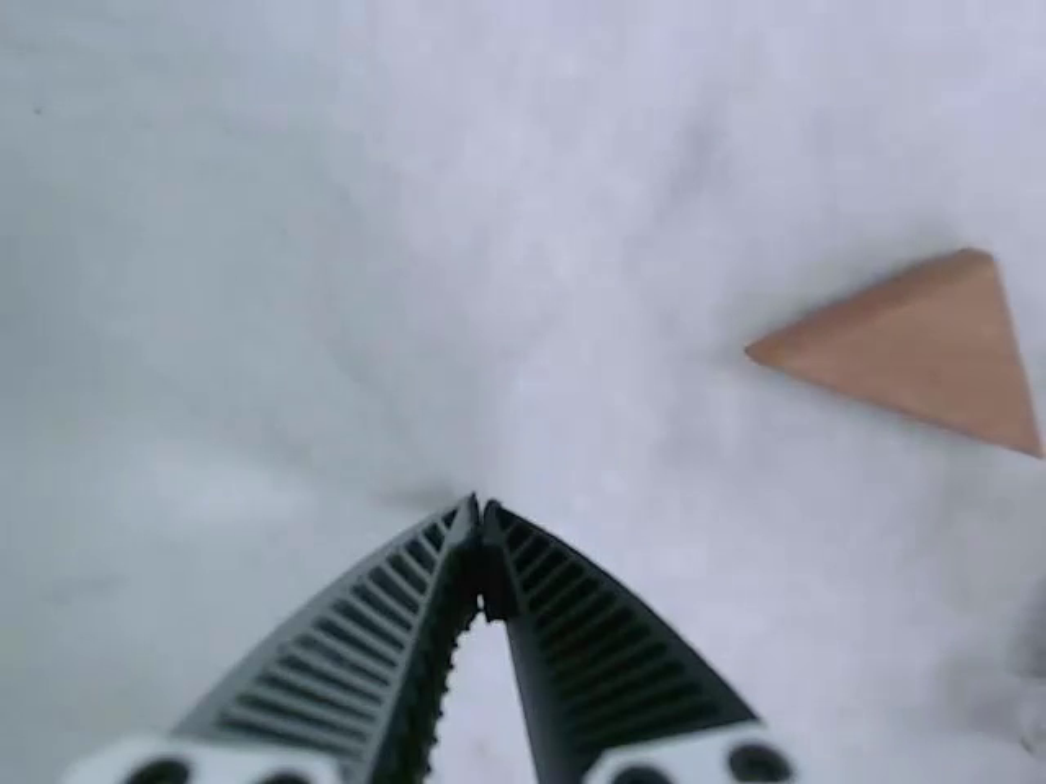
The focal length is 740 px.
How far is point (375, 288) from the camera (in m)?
0.11
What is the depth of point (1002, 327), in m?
0.10
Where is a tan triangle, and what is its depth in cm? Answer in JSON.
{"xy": [920, 347], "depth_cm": 10.6}
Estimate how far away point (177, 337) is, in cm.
11.5
